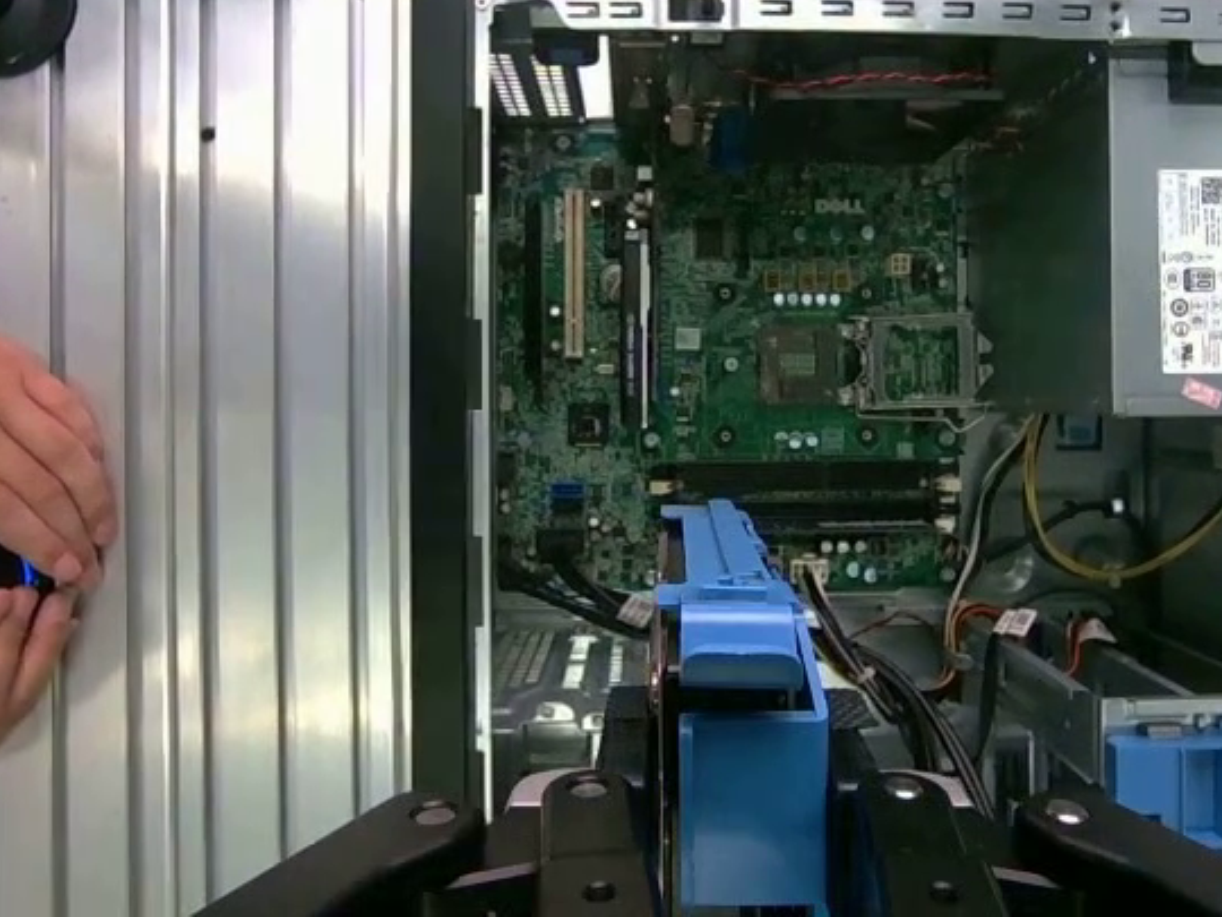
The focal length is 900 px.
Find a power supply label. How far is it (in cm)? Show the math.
Location: (1211, 209)
Endpoints: (1211, 171), (1217, 373)
Span in the image = sqrt((1217 - 1211)^2 + (373 - 171)^2) = 202 px
Real span: about 7.7 cm
Distance from the camera = focal length * real span / span in the image = 900 * 7.7 / 202 = 34.3 cm
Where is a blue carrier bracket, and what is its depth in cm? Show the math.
Location: (750, 703)
Endpoints: (680, 713), (824, 703)
Span in the image = sqrt((824 - 680)^2 + (713 - 703)^2) = 144 px
Real span: about 2.1 cm
Distance from the camera = focal length * real span / span in the image = 900 * 2.1 / 144 = 13.1 cm
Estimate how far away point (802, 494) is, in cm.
46.9
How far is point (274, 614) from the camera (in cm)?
48.2
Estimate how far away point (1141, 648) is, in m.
0.425
